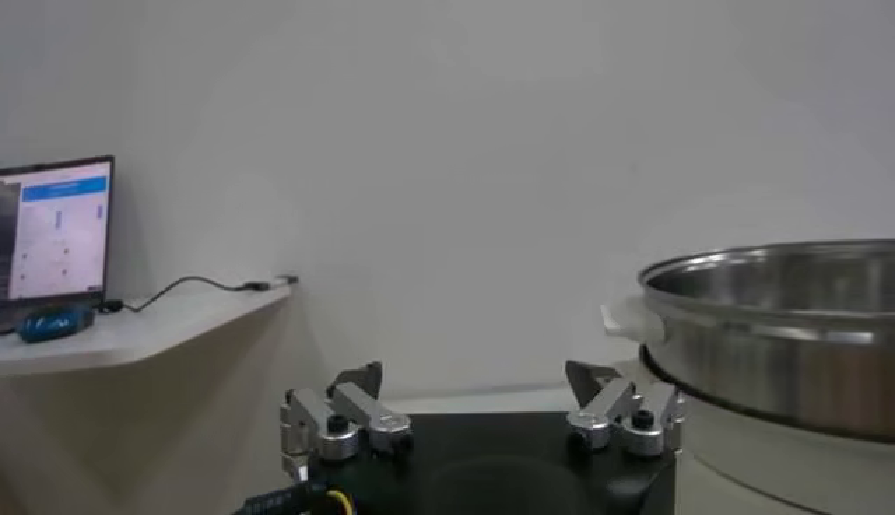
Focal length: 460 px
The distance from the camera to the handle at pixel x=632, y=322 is 37.5 cm.
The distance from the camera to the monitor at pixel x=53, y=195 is 76.7 cm.
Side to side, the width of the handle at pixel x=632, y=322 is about 4.2 cm.
